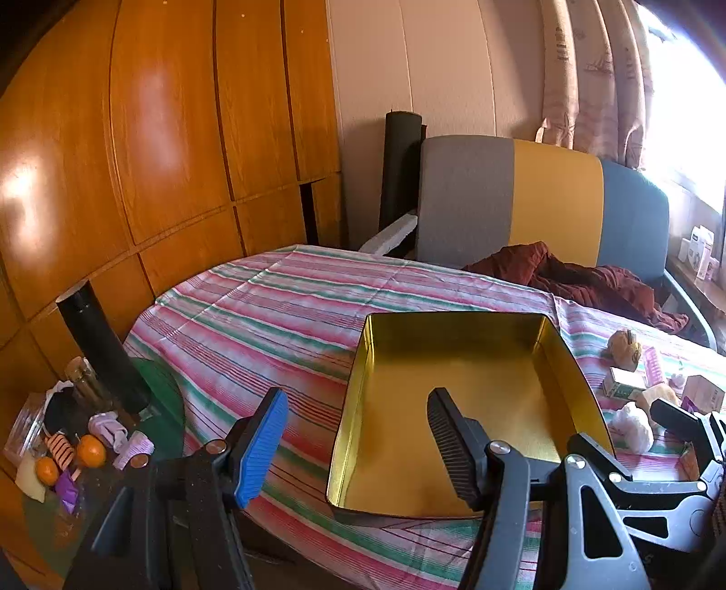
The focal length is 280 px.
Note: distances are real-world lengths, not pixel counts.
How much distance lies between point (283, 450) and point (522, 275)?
0.628 m

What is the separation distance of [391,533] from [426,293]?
0.425 metres

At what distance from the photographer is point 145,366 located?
40.9 centimetres

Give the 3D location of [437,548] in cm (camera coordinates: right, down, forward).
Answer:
(7.0, 20.1, 17.3)

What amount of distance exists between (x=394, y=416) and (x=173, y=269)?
2.455ft

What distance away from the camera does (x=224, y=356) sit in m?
0.425

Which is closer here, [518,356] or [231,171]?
[518,356]

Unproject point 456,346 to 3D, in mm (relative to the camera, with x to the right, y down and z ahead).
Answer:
(148, 42, 394)

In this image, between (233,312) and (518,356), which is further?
(233,312)

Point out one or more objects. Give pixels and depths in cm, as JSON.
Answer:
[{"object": "pink-and-green striped tablecloth", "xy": [272, 309], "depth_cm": 53.7}, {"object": "open rectangular gold metal tin", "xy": [499, 385], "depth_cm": 32.3}]

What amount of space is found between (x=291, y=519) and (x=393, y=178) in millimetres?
1223

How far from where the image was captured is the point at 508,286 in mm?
526

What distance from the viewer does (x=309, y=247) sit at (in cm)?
79.7

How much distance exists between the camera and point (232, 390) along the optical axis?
0.358 metres

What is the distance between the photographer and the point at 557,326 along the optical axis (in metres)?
0.397

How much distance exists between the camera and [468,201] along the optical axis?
94.5cm

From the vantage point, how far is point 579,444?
0.343 ft
